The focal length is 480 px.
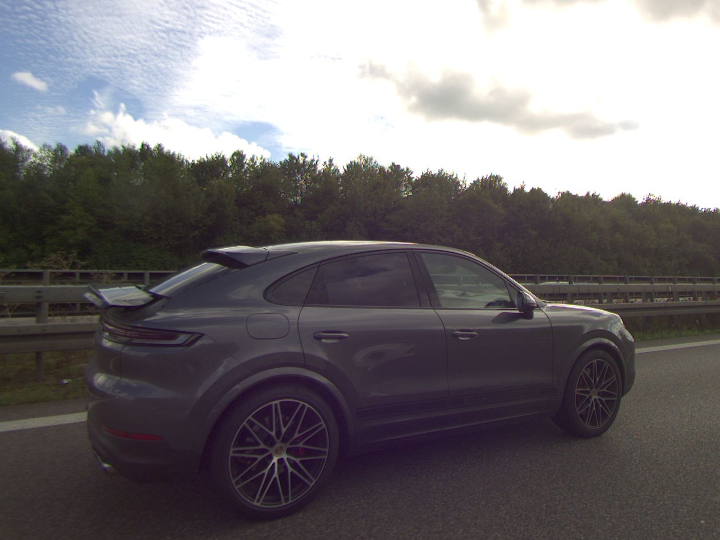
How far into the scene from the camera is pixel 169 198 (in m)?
55.2

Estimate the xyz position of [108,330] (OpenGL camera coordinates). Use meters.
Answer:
(-1.28, -0.30, -2.56)

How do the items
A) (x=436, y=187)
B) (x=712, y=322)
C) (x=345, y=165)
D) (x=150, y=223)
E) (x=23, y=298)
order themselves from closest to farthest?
(x=712, y=322) < (x=23, y=298) < (x=150, y=223) < (x=345, y=165) < (x=436, y=187)

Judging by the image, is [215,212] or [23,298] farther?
[215,212]

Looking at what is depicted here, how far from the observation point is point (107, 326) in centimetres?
251

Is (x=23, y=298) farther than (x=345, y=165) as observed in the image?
No

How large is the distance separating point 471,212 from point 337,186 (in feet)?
65.8

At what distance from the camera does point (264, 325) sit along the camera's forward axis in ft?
9.49

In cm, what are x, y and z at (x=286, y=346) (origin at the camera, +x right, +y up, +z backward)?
(-43, -43, -287)

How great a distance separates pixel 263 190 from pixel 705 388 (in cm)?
6381

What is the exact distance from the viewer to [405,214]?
66.5 meters

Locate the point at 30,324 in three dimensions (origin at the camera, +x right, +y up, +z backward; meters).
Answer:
(-1.57, -0.25, -2.43)

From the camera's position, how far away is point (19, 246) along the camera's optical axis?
5236 cm

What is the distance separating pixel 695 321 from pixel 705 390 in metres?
8.14

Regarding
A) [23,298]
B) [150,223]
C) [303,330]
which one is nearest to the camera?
[303,330]

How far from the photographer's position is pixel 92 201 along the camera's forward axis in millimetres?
55550

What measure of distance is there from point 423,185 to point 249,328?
63.0 m

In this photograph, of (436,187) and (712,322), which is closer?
(712,322)

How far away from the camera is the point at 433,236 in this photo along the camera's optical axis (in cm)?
6330

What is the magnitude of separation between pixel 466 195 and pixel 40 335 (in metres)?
69.7

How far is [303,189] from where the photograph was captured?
7223 centimetres

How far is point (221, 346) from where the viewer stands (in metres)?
2.75

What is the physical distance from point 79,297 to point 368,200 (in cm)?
6097
